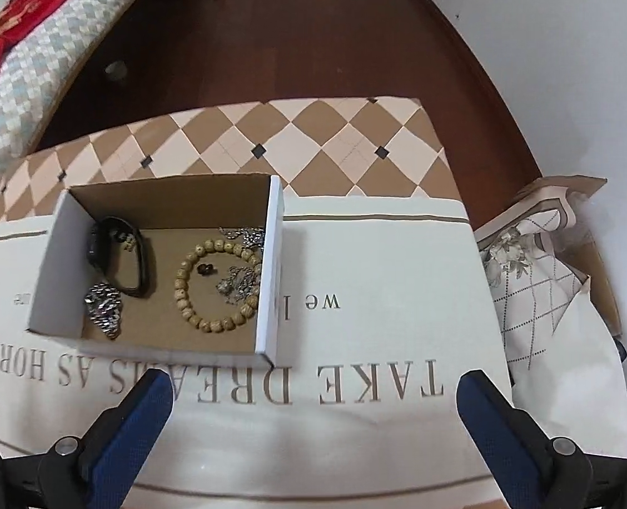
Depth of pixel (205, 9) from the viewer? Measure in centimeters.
I'd estimate 132.1 centimeters.
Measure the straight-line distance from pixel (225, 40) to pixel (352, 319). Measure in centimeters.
roughly 135.2 centimeters
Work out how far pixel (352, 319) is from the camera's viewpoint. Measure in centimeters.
Maybe 25.7 centimeters.
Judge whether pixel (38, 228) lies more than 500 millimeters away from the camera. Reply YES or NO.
NO.
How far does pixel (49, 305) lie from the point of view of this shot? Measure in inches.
Estimated at 7.9 inches.
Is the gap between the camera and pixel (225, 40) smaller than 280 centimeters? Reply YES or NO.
YES.
